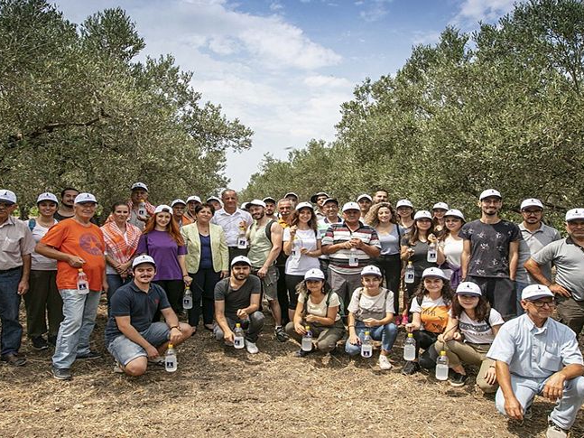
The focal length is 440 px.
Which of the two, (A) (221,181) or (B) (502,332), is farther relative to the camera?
(A) (221,181)

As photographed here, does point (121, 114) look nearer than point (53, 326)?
No

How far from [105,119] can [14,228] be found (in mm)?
3914

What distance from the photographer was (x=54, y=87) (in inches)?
316

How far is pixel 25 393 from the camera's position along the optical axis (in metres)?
5.12

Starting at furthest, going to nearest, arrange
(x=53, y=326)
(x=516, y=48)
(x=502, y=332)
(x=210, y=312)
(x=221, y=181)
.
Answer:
(x=221, y=181)
(x=516, y=48)
(x=210, y=312)
(x=53, y=326)
(x=502, y=332)

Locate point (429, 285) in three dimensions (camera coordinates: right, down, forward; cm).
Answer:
(192, 94, 626)

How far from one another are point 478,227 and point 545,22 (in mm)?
6983

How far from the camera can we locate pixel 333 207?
25.0 ft

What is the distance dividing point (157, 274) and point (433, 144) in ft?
22.6

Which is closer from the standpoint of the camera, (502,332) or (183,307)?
(502,332)

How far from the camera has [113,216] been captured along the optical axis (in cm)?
681

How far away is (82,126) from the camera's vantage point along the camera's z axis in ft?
29.7

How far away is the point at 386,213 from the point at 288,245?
1.76m

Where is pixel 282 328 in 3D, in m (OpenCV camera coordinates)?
(-0.16, 1.92, 7.74)

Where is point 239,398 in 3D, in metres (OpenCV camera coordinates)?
(-0.64, 2.19, 5.34)

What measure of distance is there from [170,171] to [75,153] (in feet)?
10.8

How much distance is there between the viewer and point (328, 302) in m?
6.77

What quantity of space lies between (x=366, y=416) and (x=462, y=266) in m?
2.77

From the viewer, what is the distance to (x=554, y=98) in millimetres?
8227

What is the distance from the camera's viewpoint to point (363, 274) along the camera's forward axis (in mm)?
6492

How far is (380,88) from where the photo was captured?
23296 mm

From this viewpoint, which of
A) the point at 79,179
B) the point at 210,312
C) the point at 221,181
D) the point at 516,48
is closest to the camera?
the point at 210,312
